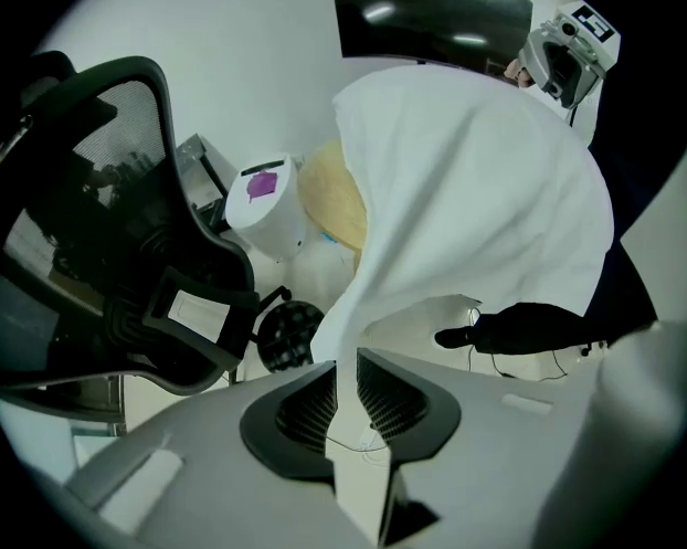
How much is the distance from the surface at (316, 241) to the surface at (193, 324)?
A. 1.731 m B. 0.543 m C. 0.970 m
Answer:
C
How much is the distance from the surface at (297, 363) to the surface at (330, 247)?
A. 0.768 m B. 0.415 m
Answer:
A
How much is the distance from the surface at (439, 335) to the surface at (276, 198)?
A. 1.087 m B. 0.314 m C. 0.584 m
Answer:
A
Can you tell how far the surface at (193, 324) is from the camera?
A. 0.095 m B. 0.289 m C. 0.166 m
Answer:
B
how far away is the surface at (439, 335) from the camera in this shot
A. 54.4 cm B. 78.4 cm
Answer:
B
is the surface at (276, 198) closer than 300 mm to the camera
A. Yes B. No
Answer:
B
